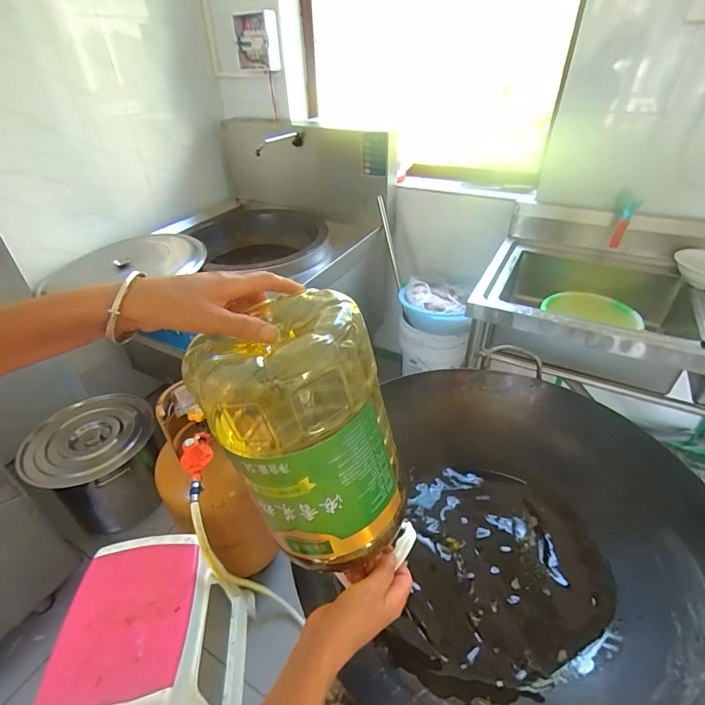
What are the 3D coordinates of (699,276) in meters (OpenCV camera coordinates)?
(1.047, -0.229, 1.209)

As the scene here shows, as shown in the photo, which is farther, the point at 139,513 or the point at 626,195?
the point at 139,513

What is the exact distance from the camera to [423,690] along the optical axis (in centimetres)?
48.0

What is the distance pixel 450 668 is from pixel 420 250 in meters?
1.80

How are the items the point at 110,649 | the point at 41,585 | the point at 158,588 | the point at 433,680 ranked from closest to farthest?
1. the point at 433,680
2. the point at 110,649
3. the point at 158,588
4. the point at 41,585

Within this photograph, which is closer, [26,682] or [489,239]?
[26,682]

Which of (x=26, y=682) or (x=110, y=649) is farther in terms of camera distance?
(x=26, y=682)

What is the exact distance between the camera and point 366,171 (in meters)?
1.78

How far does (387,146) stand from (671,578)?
5.344ft

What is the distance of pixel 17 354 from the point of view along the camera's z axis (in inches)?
12.16

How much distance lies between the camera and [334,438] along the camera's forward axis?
0.32m

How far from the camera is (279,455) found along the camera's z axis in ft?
1.02

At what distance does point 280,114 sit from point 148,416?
187.3 centimetres

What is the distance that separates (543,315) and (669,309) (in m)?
0.57

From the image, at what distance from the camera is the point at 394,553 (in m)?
0.43

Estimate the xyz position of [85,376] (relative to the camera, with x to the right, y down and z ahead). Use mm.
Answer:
(-1176, 106, 1763)

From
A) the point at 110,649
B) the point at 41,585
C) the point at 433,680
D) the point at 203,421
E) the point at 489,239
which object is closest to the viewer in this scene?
the point at 433,680

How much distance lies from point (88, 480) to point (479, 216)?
1.80m

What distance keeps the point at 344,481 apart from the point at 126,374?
175.9 centimetres

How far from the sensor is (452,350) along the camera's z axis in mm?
1725

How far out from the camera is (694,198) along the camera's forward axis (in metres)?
1.20

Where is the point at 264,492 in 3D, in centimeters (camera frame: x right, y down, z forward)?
(-7.5, 12.0, 34.4)

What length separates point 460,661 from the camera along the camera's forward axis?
0.53 meters
